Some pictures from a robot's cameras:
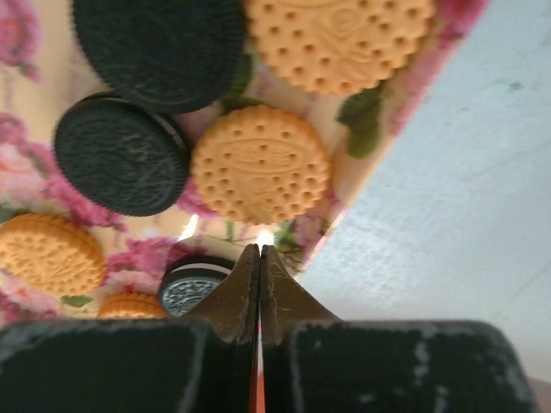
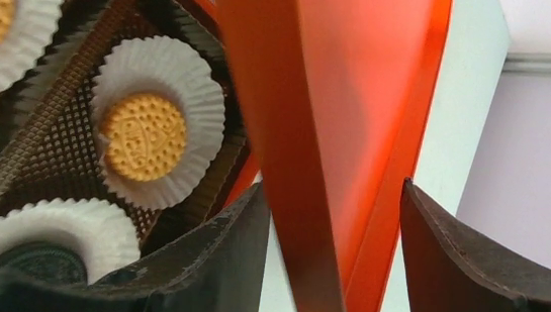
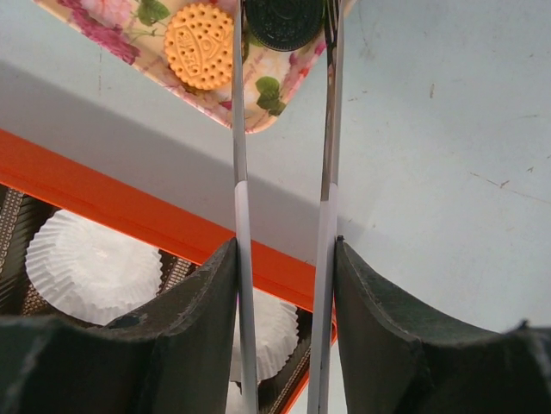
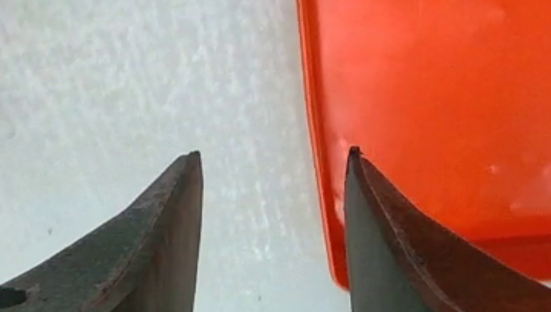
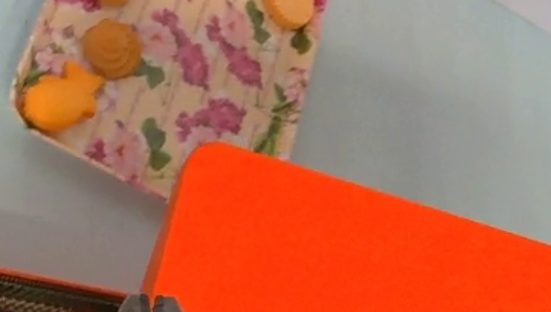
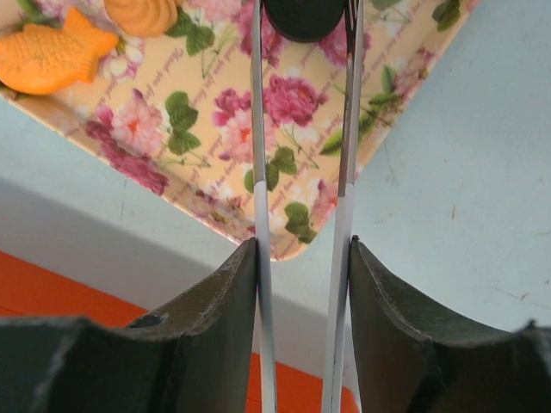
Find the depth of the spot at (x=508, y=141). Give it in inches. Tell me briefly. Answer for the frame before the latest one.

Looks like 29.5in.

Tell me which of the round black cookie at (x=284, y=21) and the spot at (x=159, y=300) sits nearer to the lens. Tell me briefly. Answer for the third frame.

The spot at (x=159, y=300) is closest.

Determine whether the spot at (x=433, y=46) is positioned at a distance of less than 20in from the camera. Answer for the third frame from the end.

yes

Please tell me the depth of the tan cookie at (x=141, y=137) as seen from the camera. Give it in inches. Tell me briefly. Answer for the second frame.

Depth: 9.9in.

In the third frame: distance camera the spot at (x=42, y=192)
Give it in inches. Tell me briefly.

Roughly 8.2in from the viewpoint.

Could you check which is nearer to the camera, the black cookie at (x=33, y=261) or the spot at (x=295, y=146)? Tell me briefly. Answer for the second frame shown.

That's the spot at (x=295, y=146).

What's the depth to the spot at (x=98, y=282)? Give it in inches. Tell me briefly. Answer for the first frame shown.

7.0in, roughly.

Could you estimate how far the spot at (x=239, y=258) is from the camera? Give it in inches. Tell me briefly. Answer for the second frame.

Roughly 4.0in.

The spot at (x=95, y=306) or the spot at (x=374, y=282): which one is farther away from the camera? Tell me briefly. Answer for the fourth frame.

Probably the spot at (x=374, y=282).

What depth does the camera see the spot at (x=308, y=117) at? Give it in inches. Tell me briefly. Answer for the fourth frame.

Roughly 8.1in from the viewpoint.

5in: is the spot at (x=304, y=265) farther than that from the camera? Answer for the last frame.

yes

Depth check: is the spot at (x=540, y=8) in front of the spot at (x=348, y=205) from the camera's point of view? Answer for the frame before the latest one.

no

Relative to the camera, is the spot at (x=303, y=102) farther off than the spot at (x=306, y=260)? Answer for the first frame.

no

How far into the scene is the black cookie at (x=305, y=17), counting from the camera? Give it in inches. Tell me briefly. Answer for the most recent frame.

Estimated at 8.1in.

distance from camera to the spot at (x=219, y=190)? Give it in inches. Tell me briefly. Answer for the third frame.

10.4in.

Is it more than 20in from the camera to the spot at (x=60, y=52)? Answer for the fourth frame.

no

